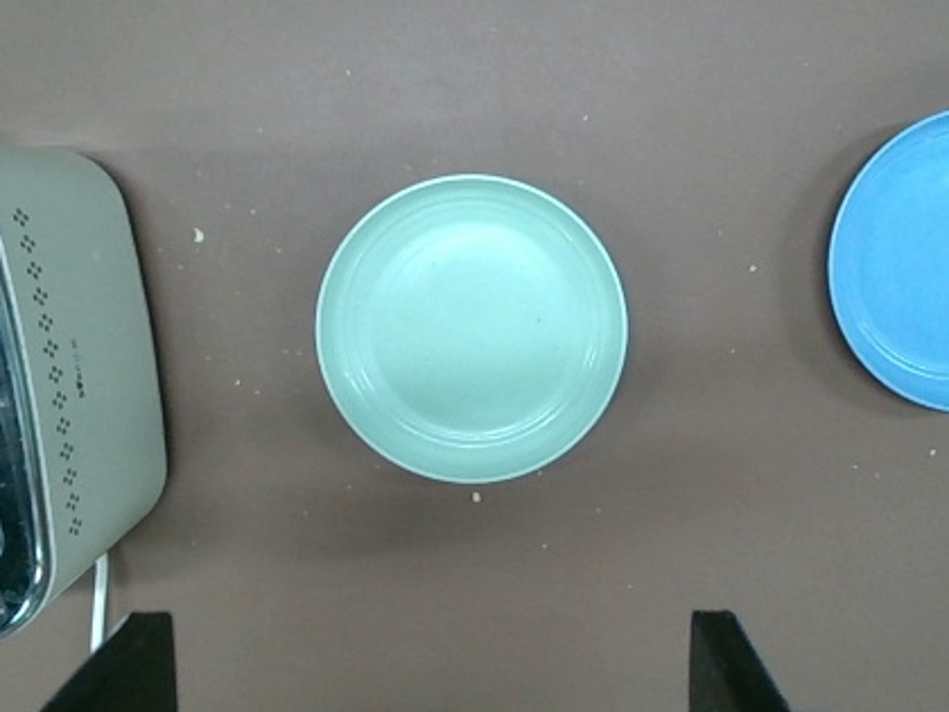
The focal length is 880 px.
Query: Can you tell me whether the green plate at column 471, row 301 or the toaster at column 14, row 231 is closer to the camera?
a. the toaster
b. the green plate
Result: a
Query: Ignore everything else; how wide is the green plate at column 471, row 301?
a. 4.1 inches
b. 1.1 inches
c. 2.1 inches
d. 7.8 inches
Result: d
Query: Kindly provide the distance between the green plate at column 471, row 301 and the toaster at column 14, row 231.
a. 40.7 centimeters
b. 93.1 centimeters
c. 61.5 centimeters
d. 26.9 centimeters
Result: d
